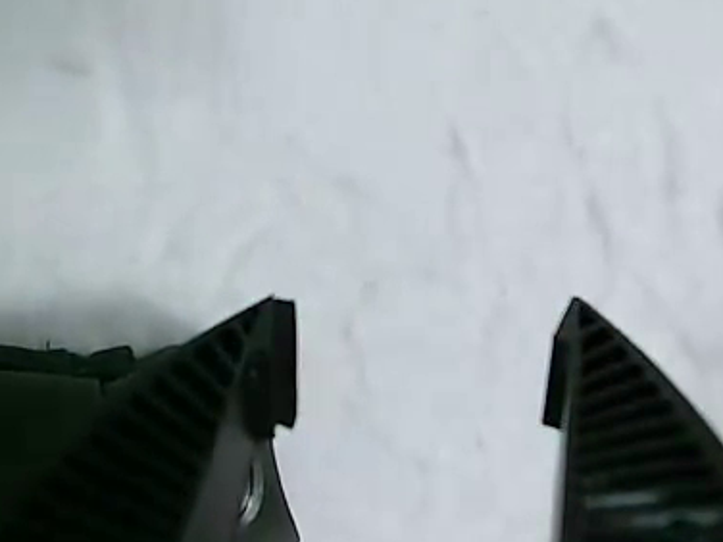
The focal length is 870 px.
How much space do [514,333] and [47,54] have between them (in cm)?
13.8

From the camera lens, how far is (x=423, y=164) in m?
0.217

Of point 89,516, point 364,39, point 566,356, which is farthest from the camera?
point 364,39

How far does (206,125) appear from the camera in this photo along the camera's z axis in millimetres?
215

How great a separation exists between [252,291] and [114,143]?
0.052m

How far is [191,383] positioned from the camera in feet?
0.369

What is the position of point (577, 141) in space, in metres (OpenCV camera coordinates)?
(0.054, -0.032, 0.215)

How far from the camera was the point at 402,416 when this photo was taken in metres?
0.236

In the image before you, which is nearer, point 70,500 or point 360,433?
point 70,500

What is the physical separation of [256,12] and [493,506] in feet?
0.475

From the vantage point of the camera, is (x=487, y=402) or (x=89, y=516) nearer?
(x=89, y=516)

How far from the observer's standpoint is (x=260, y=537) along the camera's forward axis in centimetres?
20.8

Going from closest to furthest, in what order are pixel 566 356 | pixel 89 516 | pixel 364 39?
pixel 89 516 → pixel 566 356 → pixel 364 39

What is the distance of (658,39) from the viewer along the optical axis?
20.9 cm

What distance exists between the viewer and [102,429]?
0.102m

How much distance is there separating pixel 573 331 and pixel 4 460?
13.8cm

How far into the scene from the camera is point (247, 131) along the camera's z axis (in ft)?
0.705

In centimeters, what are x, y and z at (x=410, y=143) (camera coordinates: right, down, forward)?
(1.2, -3.2, 21.6)

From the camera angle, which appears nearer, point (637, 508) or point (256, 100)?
point (637, 508)

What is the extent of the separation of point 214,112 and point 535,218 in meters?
0.085

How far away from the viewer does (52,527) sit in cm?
8.9

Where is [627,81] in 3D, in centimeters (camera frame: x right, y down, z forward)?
(6.5, -4.6, 21.1)

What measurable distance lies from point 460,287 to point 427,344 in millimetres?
18
